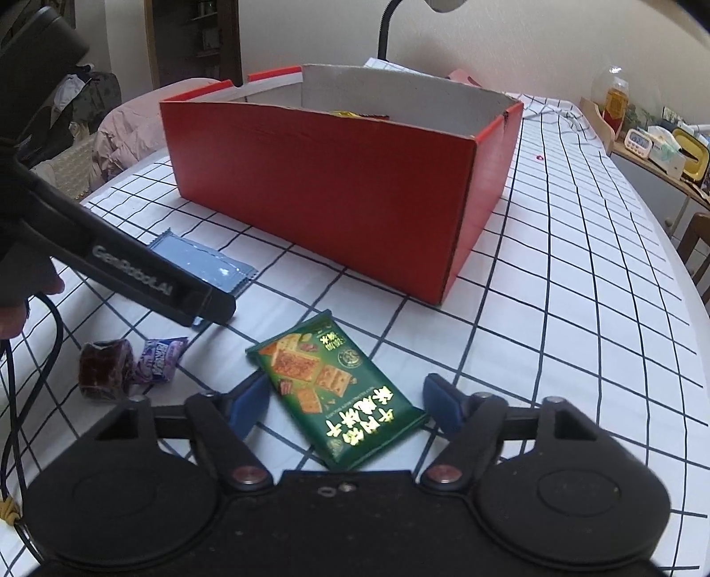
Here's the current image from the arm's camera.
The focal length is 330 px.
Determine the physical width of the green packet. Reply in plain English.
Answer: The green packet measures 1.8 in across.
